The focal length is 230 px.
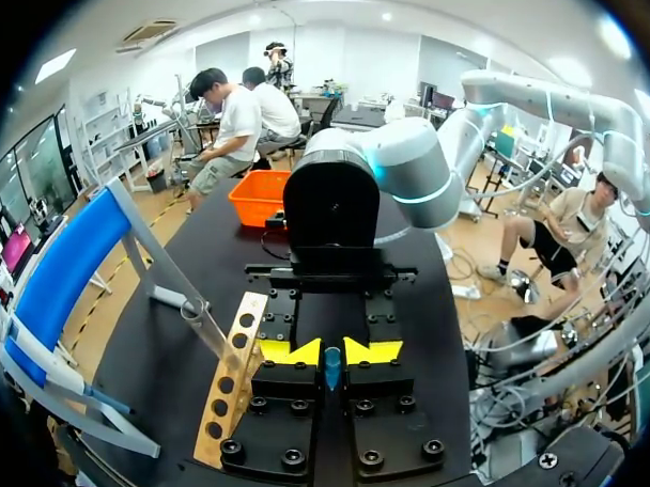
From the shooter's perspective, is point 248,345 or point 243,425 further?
point 248,345

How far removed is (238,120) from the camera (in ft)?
3.935

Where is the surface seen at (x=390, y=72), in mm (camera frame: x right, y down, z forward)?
(1321, -3595, 3579)

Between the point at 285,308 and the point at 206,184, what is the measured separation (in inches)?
58.62

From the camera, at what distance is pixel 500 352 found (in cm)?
71.4

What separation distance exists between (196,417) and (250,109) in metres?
1.506

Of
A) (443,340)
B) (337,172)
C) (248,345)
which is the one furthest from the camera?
(443,340)

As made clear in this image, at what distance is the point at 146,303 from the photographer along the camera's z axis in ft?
1.175

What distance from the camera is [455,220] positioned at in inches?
77.94

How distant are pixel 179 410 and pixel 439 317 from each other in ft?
1.577

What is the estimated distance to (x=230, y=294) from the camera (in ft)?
1.304

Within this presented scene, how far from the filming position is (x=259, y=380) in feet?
0.241

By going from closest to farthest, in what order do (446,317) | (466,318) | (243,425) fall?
(243,425) → (446,317) → (466,318)

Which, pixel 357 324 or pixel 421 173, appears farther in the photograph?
pixel 357 324

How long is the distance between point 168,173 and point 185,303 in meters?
3.276

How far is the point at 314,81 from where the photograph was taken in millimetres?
3876

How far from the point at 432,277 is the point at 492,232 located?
2101 mm

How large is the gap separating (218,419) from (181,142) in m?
5.223

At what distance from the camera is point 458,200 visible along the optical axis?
286 millimetres

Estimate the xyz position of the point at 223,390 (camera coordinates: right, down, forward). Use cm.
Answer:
(-15.4, 21.7, 26.3)

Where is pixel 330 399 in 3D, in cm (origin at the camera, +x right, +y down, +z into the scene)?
(0.7, 22.1, 26.7)

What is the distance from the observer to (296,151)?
9.724 ft
